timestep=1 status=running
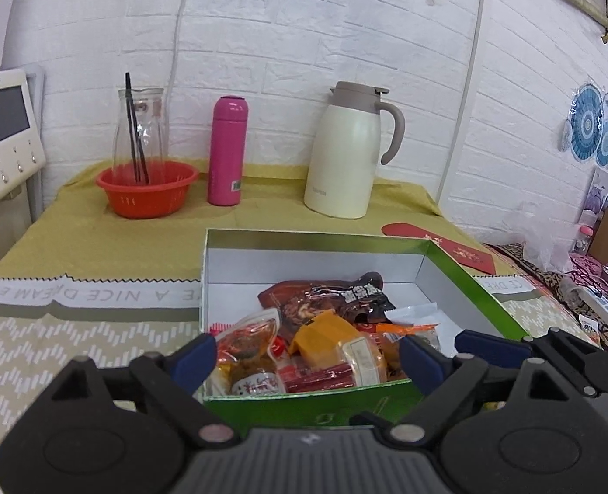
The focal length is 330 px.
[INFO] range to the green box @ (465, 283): 0.34 m.
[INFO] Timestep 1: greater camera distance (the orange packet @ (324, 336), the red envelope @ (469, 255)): The red envelope.
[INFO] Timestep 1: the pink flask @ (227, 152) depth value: 0.55 m.
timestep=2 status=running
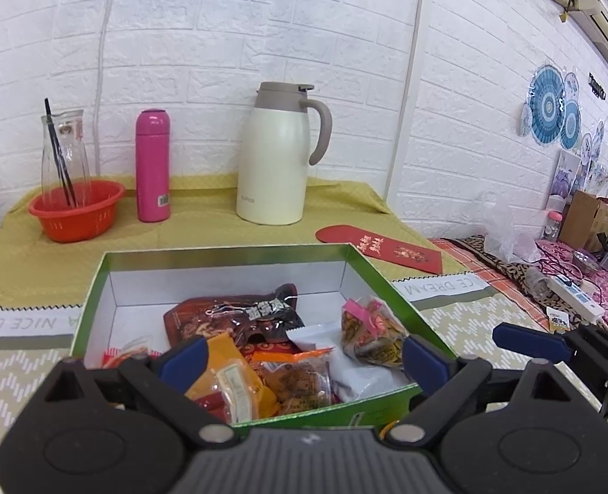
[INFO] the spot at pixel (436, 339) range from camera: 0.24 m.
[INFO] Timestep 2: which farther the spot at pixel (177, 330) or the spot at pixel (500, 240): The spot at pixel (500, 240).
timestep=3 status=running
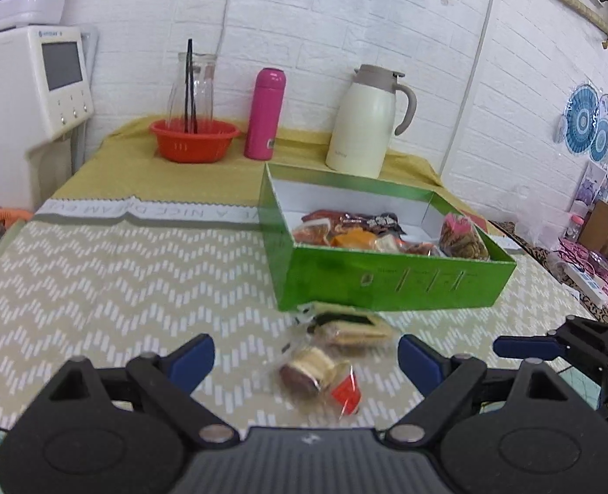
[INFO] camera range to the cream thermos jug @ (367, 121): 0.66 m.
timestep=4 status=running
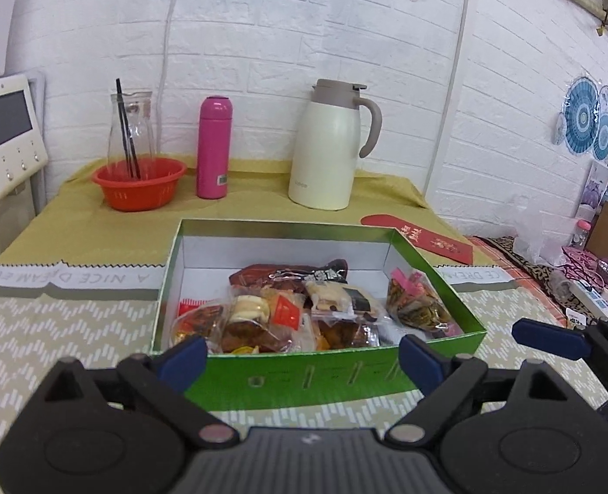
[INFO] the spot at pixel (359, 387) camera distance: 0.25 m.
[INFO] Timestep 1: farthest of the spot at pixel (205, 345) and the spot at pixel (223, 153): The spot at pixel (223, 153).
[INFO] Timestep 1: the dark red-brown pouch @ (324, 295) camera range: 0.34 m.
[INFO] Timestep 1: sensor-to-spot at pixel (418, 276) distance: 0.42 m.
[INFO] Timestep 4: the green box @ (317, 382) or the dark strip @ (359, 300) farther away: The dark strip.
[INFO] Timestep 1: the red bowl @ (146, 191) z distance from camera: 0.44 m.
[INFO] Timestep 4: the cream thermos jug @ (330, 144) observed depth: 0.60 m.
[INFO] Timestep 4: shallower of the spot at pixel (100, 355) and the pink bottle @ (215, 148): The spot at pixel (100, 355).
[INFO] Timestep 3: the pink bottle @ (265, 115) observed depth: 0.63 m.
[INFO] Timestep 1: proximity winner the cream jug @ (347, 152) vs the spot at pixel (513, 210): The cream jug @ (347, 152).
